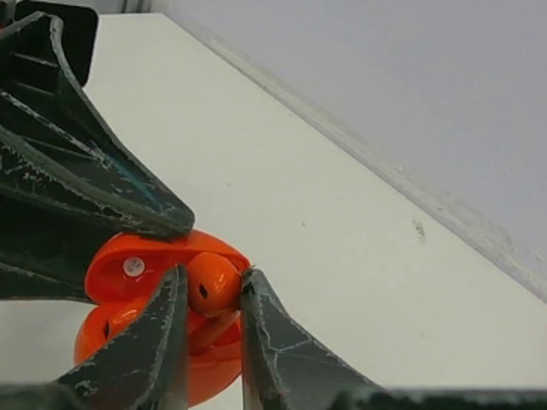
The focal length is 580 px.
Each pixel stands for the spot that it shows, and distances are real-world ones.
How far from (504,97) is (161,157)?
299mm

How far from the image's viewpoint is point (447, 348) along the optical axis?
43.7 cm

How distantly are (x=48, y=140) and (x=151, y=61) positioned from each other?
50.4cm

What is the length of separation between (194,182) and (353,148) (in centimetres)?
20.3

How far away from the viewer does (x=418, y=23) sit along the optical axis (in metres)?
0.55

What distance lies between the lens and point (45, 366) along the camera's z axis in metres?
0.31

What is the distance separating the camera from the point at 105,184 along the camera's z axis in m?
0.16

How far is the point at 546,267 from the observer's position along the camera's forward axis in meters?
0.53

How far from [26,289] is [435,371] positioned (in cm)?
32.6

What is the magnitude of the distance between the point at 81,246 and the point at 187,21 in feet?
2.04

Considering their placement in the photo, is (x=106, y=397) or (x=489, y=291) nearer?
(x=106, y=397)

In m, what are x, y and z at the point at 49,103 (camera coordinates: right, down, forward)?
(-0.073, -0.033, 0.184)

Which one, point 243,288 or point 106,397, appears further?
point 243,288

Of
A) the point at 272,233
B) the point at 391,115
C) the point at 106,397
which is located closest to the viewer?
the point at 106,397

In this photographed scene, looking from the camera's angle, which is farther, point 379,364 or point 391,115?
point 391,115

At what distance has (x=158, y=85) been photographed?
0.60 m

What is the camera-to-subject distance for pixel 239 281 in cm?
14.4

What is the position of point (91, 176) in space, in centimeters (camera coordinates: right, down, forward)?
(-5.0, -0.8, 15.7)

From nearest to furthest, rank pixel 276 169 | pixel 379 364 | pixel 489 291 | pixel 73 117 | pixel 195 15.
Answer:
pixel 73 117 < pixel 379 364 < pixel 489 291 < pixel 276 169 < pixel 195 15

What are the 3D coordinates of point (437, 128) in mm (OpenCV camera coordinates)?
(153, -71, 563)

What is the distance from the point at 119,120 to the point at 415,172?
0.29 metres

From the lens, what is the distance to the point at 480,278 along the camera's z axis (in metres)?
0.53

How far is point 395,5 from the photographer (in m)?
0.56
